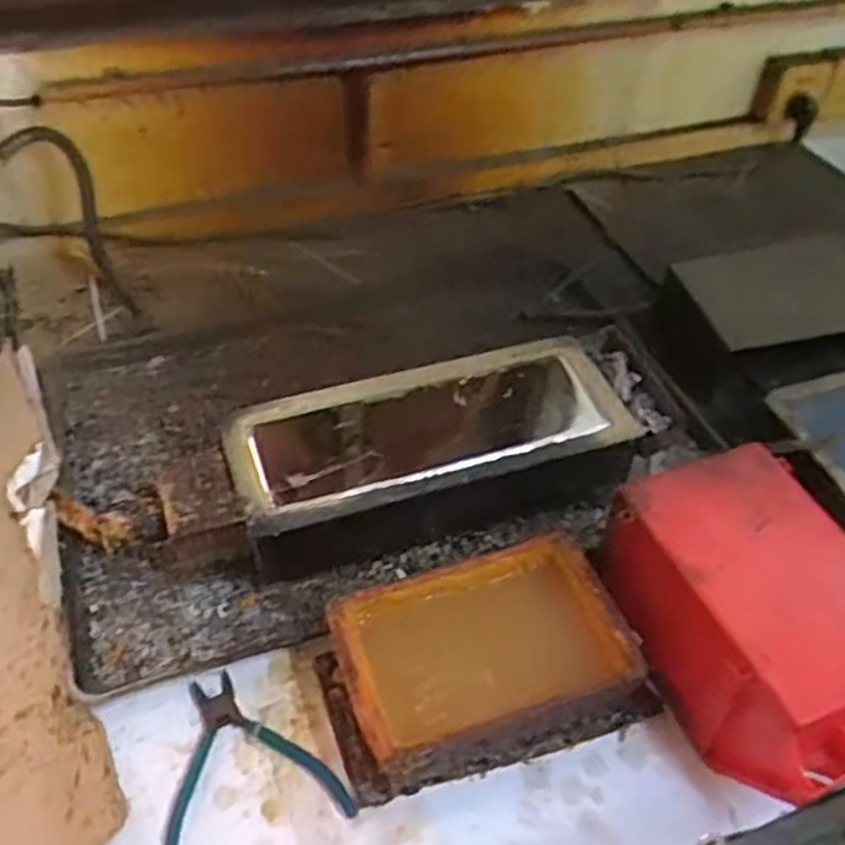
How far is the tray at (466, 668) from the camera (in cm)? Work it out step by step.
Edge pixels: (331, 730), (637, 635)
True size ≈ 23.6 cm
Size in pixels = √((637 - 331)² + (730 - 635)²) = 320 px
Focal length ≈ 840 px
Distance = focal length × true size / size in pixels = 840 × 23.6 / 320 = 62.0 cm
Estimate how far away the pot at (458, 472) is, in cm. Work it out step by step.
Edge pixels: (240, 501), (621, 402)
True size ≈ 34.9 cm
Size in pixels = √((621 - 240)² + (501 - 402)²) = 394 px
Distance = focal length × true size / size in pixels = 840 × 34.9 / 394 = 74.4 cm
